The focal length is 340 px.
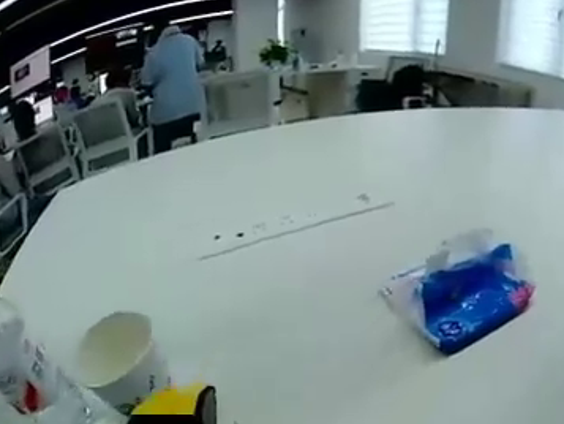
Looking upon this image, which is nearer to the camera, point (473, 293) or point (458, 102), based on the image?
point (473, 293)

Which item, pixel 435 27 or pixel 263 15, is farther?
pixel 263 15

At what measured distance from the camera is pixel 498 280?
28.3cm

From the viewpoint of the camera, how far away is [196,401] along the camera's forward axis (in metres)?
0.095

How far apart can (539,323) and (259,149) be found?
705 millimetres

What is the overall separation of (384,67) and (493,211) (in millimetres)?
3031

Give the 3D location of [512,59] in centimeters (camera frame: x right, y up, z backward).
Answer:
(169.5, 129.8, -199.6)

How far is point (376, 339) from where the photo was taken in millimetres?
272

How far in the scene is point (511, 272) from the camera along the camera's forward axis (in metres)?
0.284

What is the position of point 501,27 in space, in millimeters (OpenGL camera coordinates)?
(1605, 1582, -1985)

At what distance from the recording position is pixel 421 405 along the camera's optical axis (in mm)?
204

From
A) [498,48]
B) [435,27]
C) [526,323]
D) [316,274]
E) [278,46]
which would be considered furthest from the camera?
[278,46]

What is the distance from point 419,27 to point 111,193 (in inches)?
136.03

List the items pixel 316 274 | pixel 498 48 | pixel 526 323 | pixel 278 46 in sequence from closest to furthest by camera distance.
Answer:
pixel 526 323, pixel 316 274, pixel 498 48, pixel 278 46

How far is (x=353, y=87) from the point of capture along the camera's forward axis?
9.681ft

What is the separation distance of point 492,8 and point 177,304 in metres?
3.015

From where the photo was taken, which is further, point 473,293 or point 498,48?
point 498,48

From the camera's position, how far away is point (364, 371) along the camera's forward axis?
24.5cm

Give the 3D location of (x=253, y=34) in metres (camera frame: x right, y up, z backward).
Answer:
(-0.700, 3.058, -5.281)

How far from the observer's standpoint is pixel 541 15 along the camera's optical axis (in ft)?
5.316

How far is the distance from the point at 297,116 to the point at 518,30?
309.1 centimetres

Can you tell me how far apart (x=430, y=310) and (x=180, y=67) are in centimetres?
251.3

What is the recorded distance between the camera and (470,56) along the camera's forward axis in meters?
2.396
